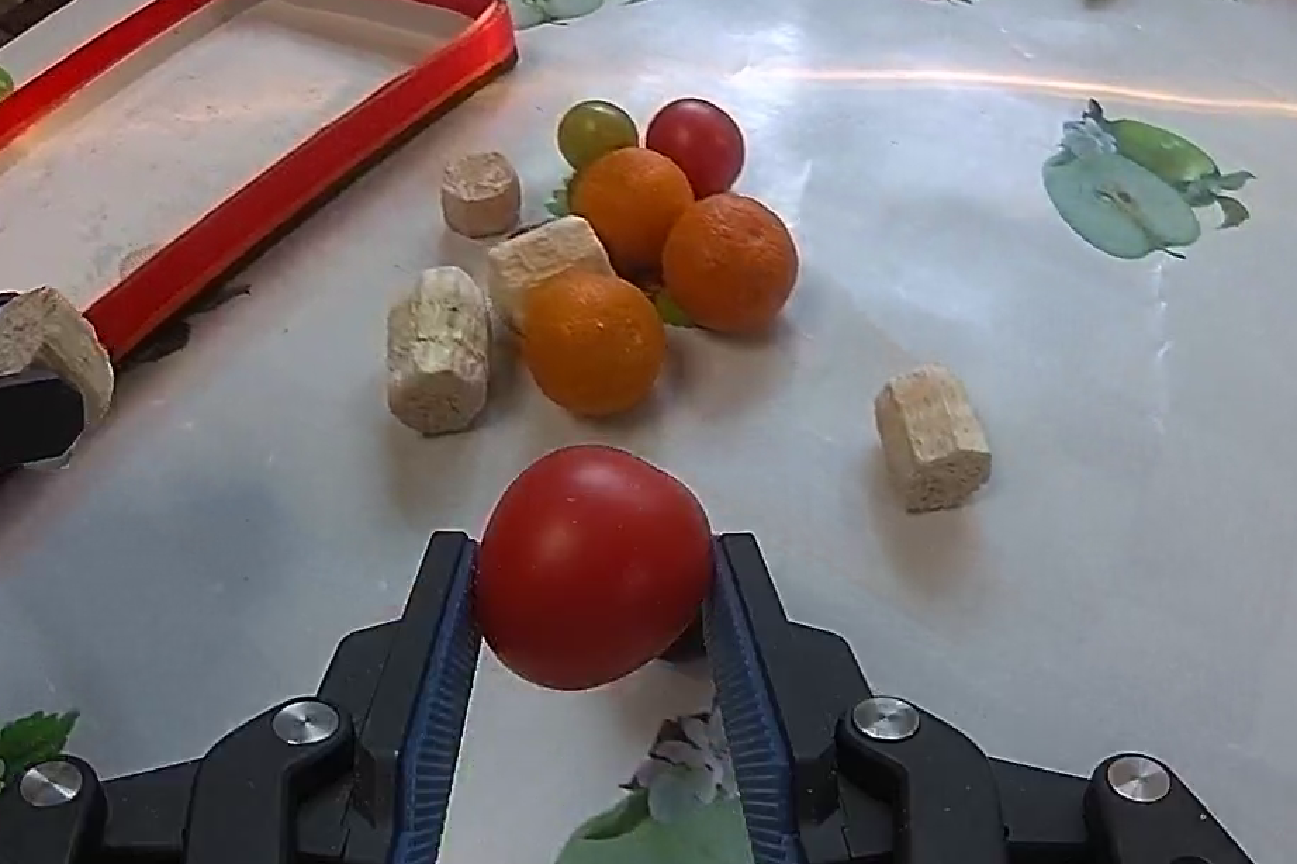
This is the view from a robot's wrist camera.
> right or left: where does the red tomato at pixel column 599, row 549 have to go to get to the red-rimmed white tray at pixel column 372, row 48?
left
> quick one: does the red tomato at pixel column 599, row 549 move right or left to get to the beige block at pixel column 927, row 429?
right
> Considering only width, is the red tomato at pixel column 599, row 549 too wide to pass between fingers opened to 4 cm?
Nope.
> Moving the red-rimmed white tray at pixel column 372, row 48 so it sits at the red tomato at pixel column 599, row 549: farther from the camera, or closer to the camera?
closer
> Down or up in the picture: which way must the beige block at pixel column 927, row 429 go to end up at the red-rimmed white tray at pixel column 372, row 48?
up
